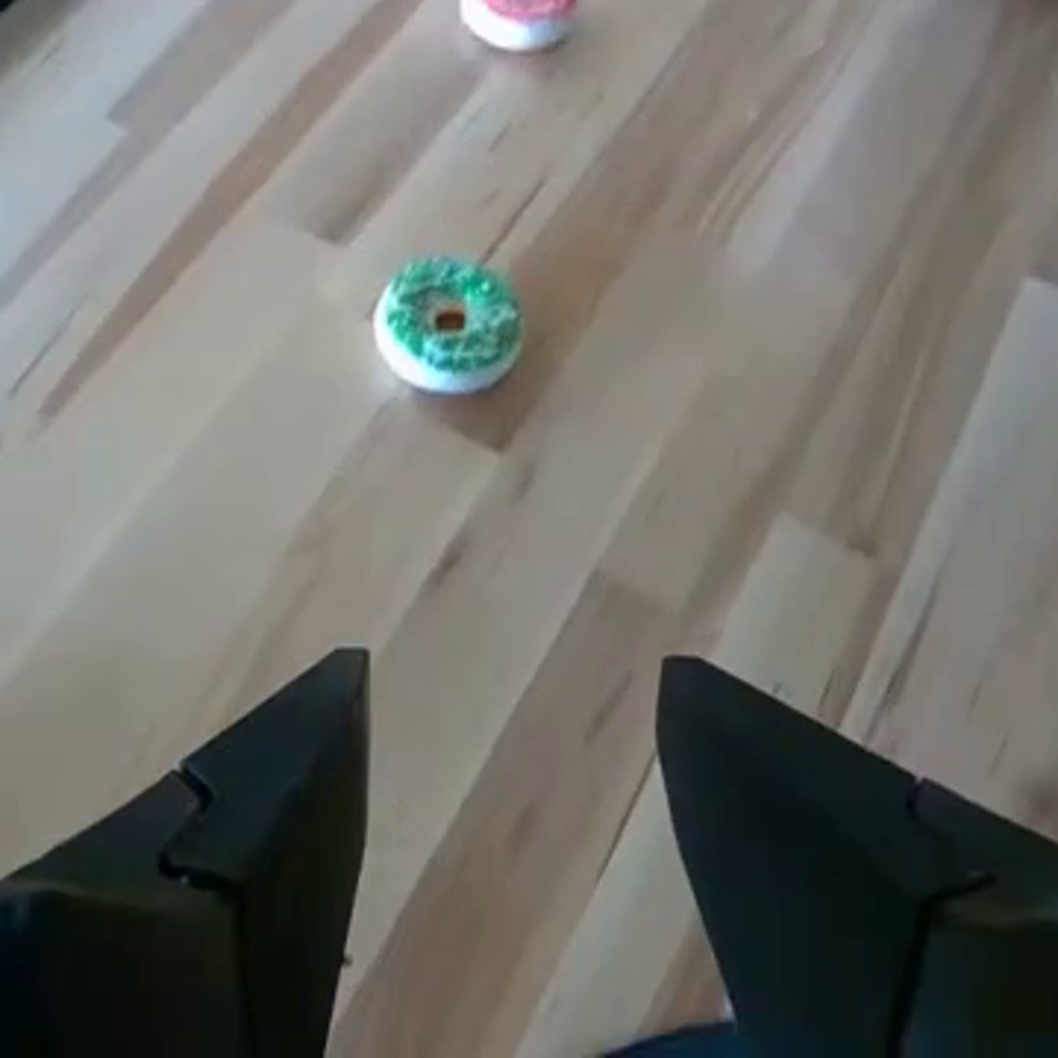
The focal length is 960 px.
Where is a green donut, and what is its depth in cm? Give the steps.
Location: (445, 289)
Edges: (380, 315), (518, 315)
Apparent size = 518 - 380 = 138 px
Actual size ≈ 4.7 cm
Depth = focal length * actual size / apparent size = 960 * 4.7 / 138 = 32.7 cm
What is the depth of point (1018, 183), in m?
0.386
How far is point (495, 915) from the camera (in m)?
0.267
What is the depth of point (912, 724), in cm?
29.5
